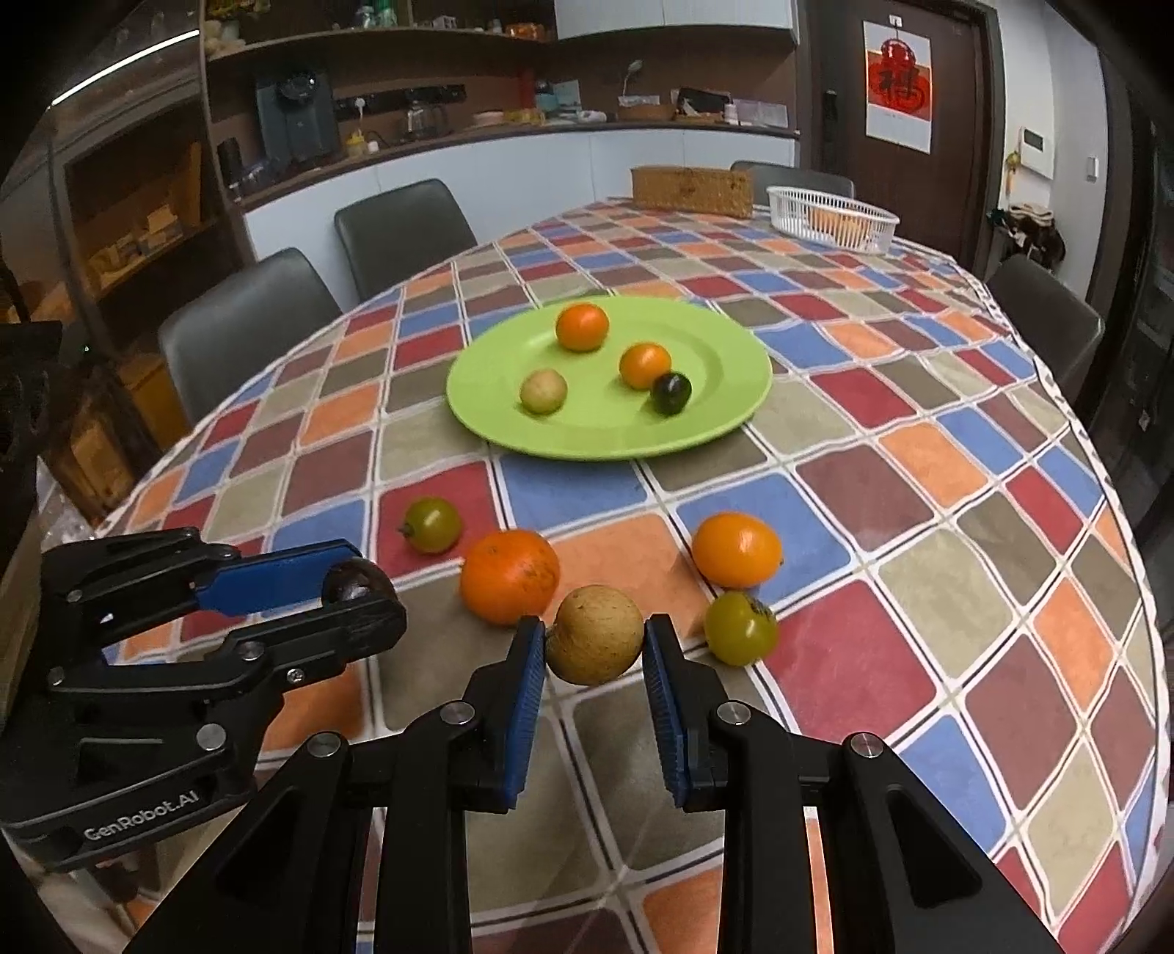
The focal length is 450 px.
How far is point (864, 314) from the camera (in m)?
0.39
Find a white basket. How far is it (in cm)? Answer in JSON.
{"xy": [833, 213], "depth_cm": 55.2}
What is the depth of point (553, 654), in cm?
11.3
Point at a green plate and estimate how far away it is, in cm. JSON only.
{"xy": [726, 410], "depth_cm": 24.3}
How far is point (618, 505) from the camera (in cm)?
22.4
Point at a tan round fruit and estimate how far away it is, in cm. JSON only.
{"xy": [594, 635], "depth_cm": 10.8}
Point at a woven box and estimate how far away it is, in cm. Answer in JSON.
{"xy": [690, 189], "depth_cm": 74.2}
